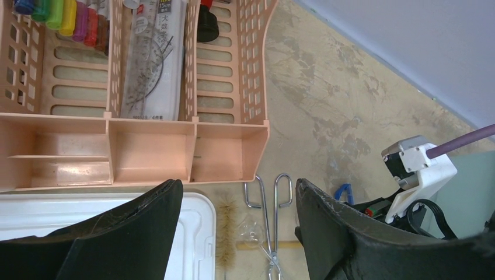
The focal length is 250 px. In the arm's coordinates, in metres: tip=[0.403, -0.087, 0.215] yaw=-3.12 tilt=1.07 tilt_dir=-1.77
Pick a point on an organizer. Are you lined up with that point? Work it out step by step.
Organizer: at (205, 156)
Where the gripper would land if lowered straight down: (187, 188)
Gap right in the picture ≈ 0.020 m
Gap up in the picture ≈ 0.045 m
Picture right, in the arm's axes = (cos(yaw), sin(yaw)) = (cos(-3.12), sin(-3.12)) = (-1.000, -0.022)
Picture up, in the arm's axes = (-sin(yaw), cos(yaw)) = (0.022, -1.000)
Move = gap right × picture right + gap up × picture up = 0.020 × (-1.000, -0.022) + 0.045 × (0.022, -1.000) = (-0.019, -0.045) m
Goal = tip + move = (0.403, -0.087) + (-0.019, -0.045) = (0.384, -0.132) m
Length of the move = √((-0.019)² + (-0.045)²) = 0.049 m
Lined up (within 0.02 m)? 0.049 ≥ 0.02, so no
